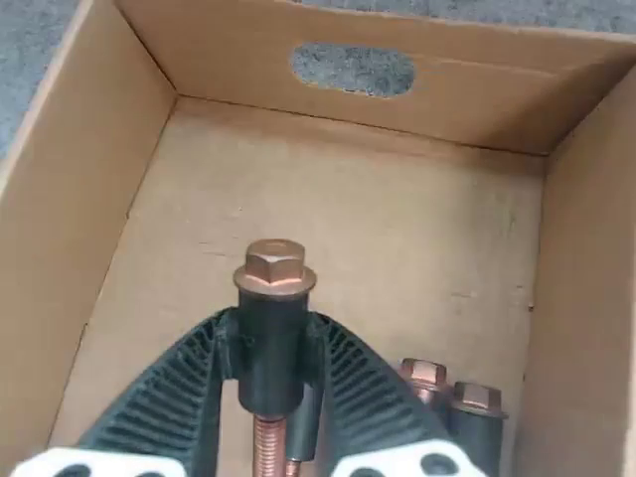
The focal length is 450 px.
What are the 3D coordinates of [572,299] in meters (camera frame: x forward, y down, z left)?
(0.155, 0.021, -0.085)

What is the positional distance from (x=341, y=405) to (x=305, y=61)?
7.34 inches

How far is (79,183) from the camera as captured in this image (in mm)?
187

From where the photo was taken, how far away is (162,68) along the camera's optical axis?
0.732 feet

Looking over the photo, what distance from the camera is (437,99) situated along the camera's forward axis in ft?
0.624

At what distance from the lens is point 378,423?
0.086 m

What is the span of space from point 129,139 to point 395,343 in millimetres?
154

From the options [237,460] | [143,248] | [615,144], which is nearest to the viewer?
[615,144]

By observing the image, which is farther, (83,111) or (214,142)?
(214,142)

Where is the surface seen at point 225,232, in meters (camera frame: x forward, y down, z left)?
(0.209, -0.003, 0.047)

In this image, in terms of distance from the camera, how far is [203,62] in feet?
0.692

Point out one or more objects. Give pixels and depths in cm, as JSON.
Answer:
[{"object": "copper bolt", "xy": [275, 266], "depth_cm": 11.1}, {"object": "black sleeve", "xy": [269, 363], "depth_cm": 11.8}]

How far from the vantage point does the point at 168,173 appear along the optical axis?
0.228 m

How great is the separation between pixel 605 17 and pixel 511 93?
0.095 meters

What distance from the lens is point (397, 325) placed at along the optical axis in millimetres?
189

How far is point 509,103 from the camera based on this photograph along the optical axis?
181mm

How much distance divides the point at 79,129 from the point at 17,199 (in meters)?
0.040

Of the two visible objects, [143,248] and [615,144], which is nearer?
[615,144]
